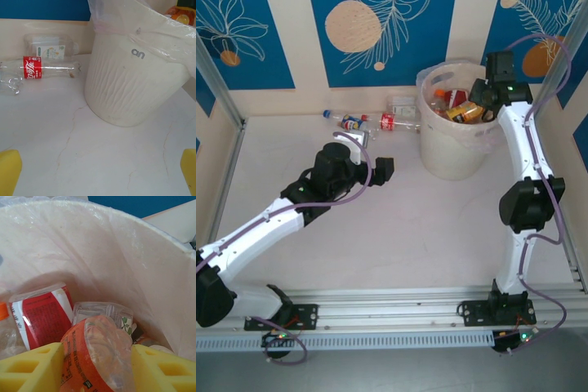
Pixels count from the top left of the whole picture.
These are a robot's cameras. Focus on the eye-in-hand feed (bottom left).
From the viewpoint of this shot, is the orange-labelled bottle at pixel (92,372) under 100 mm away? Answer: Yes.
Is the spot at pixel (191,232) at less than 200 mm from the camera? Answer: No.
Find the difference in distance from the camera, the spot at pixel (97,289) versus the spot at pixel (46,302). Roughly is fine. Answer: 57 mm.
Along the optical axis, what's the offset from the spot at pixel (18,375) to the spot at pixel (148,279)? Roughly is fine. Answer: 75 mm.
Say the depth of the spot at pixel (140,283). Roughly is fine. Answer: 149 mm.
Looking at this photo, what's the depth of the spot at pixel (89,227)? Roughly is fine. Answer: 128 mm.
